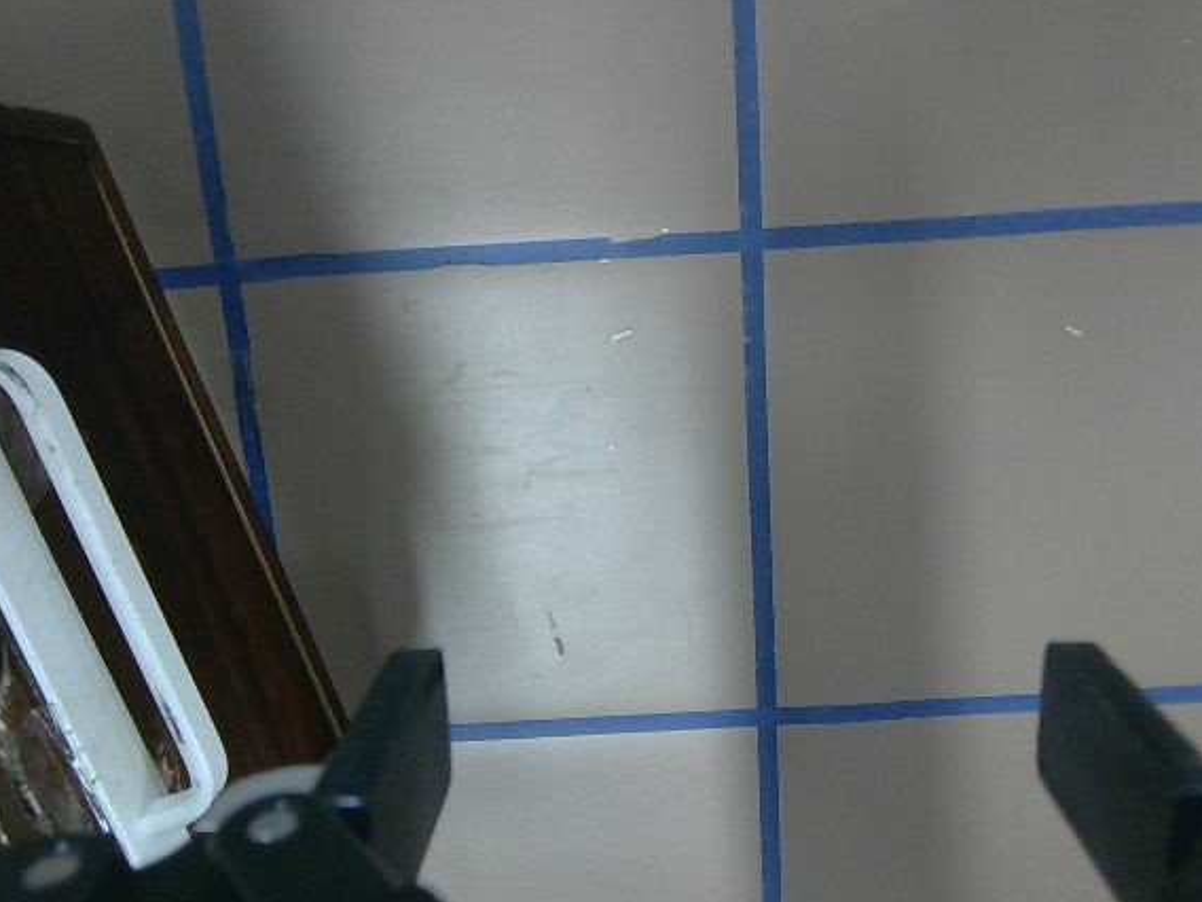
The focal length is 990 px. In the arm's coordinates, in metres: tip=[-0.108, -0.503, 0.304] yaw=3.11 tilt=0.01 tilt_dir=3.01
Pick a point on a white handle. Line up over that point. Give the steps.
White handle: at (149, 818)
Going straight down, the gripper lands at: (702, 377)
Gap right in the image ≈ -0.185 m
Gap up in the image ≈ -0.119 m
Image right, in the arm's axes = (cos(yaw), sin(yaw)) = (cos(3.11), sin(3.11)) = (-1.000, 0.032)
Image up, in the arm's axes = (-sin(yaw), cos(yaw)) = (-0.032, -1.000)
Move = gap right × image right + gap up × image up = -0.185 × (-1.000, 0.032) + (-0.119) × (-0.032, -1.000) = (0.189, 0.113) m
Target = tip + move = (-0.108, -0.503) + (0.189, 0.113) = (0.081, -0.390) m
Distance to move = √(0.189² + 0.113²) = 0.220 m
Lined up to begin with (within 0.02 m)? 0.220 ≥ 0.02, so no
